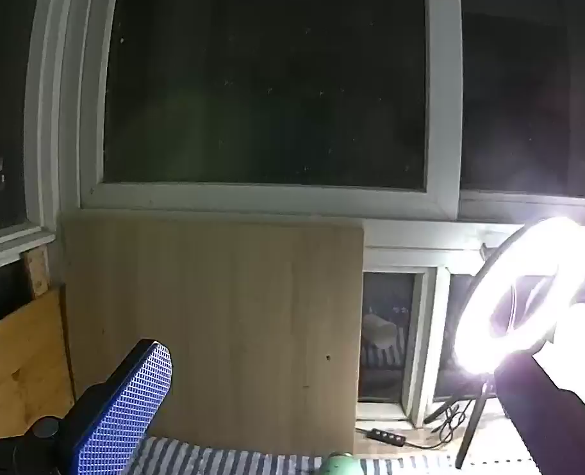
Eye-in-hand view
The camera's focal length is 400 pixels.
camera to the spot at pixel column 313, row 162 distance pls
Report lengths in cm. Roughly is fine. approx. 64 centimetres
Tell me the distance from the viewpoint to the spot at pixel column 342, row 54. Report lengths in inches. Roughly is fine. approx. 23 inches
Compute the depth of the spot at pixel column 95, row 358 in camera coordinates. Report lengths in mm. approx. 668 millimetres
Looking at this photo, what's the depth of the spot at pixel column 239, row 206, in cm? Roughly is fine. approx. 65 centimetres
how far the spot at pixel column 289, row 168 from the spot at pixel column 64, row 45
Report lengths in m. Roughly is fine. approx. 0.53 metres
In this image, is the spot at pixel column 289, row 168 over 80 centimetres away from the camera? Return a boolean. false
